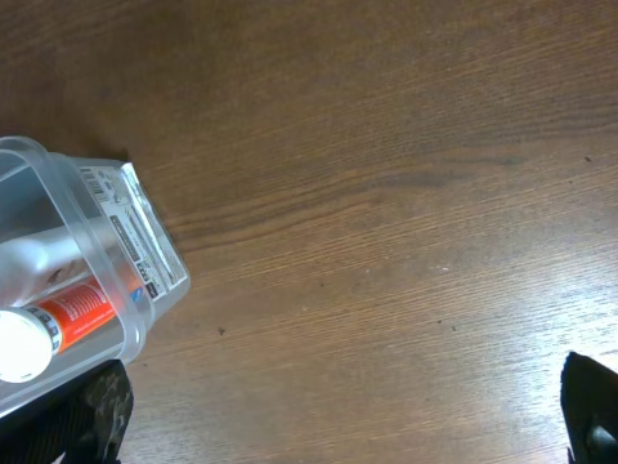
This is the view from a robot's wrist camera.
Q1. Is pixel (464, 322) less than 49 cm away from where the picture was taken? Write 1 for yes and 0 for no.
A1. 1

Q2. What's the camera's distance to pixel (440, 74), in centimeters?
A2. approx. 27.5 cm

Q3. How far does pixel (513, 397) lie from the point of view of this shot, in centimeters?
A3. approx. 30.7 cm

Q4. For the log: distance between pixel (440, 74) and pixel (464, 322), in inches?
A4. approx. 7.0 in

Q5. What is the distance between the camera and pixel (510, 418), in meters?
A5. approx. 0.310 m

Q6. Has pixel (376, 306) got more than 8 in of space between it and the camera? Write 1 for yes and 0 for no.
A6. 1

